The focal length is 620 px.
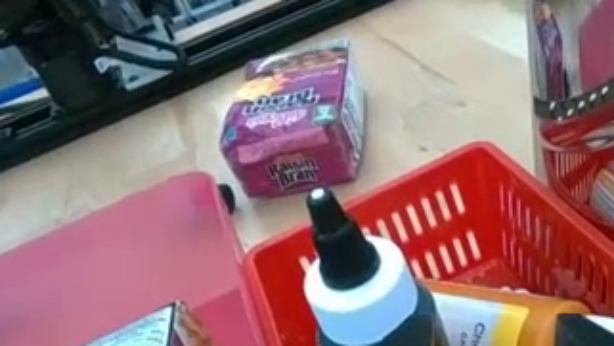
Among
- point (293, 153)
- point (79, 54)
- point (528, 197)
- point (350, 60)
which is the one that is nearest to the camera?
point (528, 197)

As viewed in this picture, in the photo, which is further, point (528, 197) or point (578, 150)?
point (528, 197)

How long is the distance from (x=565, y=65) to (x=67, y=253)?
9.18 inches

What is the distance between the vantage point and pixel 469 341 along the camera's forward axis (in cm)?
18.8

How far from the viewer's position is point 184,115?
1.752 ft

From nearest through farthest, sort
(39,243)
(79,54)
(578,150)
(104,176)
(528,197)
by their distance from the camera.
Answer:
1. (578,150)
2. (528,197)
3. (39,243)
4. (104,176)
5. (79,54)

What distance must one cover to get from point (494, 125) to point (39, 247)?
9.69 inches

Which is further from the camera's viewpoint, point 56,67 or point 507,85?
point 56,67

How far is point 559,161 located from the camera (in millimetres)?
198

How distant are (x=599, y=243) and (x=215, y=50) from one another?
45.2 centimetres

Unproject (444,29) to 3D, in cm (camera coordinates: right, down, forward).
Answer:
(11.1, -11.5, 49.4)

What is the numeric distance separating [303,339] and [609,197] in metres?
0.124

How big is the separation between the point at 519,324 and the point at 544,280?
0.058 m

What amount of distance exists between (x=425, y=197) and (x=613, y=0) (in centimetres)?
12.0

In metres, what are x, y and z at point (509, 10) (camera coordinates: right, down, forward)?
(0.161, -0.130, 0.482)

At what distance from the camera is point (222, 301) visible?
1.061ft

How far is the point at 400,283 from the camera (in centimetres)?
14.7

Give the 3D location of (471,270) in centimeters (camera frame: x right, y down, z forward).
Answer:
(7.3, 4.3, 26.4)

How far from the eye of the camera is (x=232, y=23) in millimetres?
623

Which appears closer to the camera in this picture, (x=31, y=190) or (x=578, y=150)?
(x=578, y=150)

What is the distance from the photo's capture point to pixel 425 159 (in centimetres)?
36.0

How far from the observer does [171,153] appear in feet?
1.596

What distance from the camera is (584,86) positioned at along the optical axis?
0.172 m
